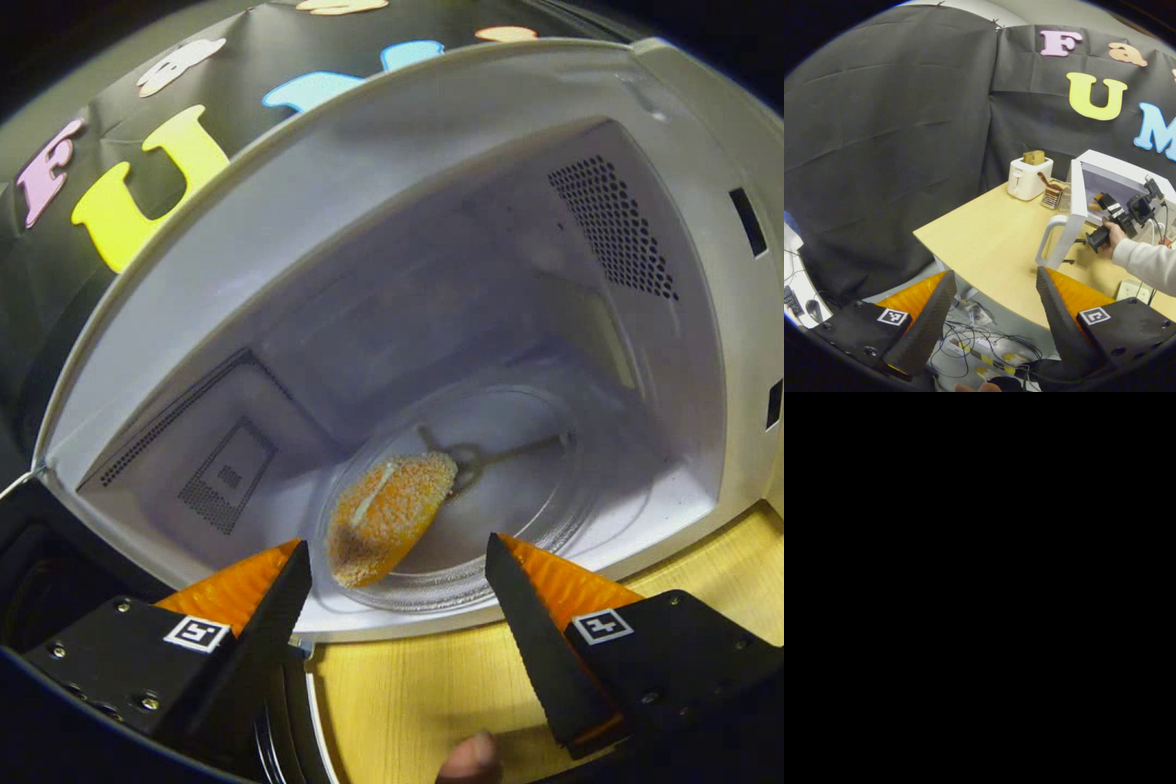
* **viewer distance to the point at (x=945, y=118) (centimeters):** 83.0
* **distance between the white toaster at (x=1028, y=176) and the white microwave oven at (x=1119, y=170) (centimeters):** 37.4
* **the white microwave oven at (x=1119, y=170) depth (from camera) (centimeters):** 47.3
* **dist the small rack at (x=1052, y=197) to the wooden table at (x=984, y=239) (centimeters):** 36.5
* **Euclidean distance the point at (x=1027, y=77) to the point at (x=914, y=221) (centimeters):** 120.7
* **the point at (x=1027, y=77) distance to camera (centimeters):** 79.9
